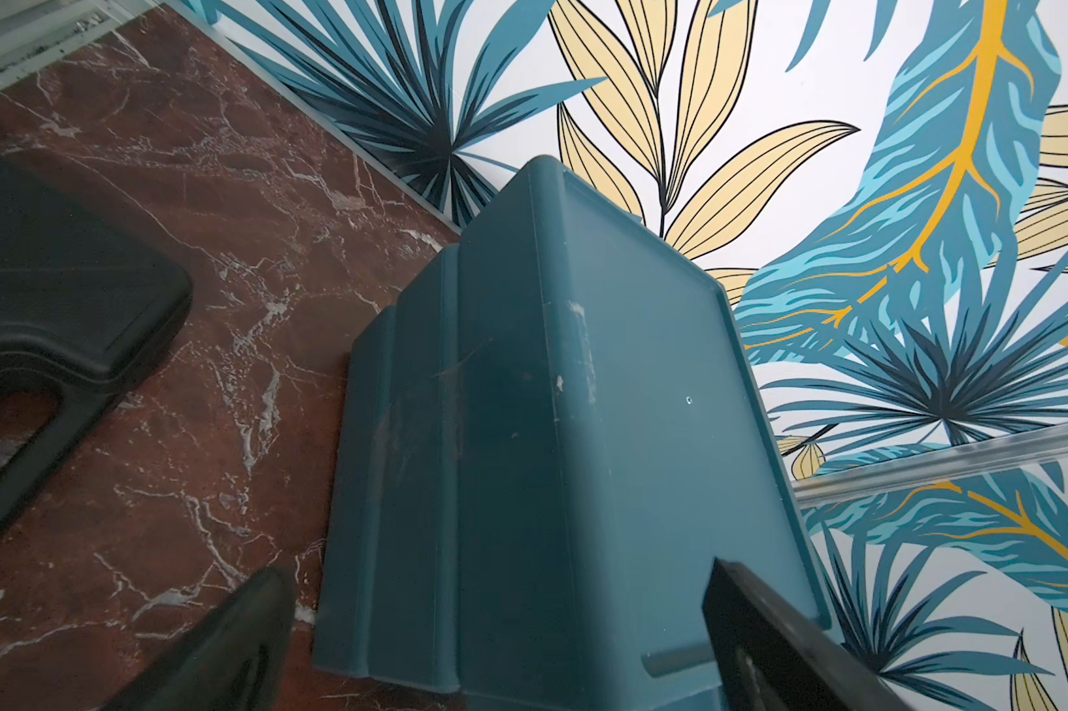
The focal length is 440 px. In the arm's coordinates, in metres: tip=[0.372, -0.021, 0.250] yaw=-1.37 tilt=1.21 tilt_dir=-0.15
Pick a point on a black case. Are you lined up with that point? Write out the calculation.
Black case: at (9, 269)
Spot straight below the gripper: (211, 628)
Error right in the image ≈ -0.136 m
Error up in the image ≈ 0.119 m
Image right, in the arm's axes = (cos(yaw), sin(yaw)) = (cos(-1.37), sin(-1.37)) = (0.199, -0.980)
Image up, in the arm's axes = (-sin(yaw), cos(yaw)) = (0.980, 0.199)
Move = error right × image right + error up × image up = -0.136 × (0.199, -0.980) + 0.119 × (0.980, 0.199) = (0.090, 0.157) m
Target = tip + move = (0.372, -0.021) + (0.090, 0.157) = (0.462, 0.136) m
Length of the move = √(0.090² + 0.157²) = 0.181 m
Lined up (within 0.02 m)? 0.181 ≥ 0.02, so no
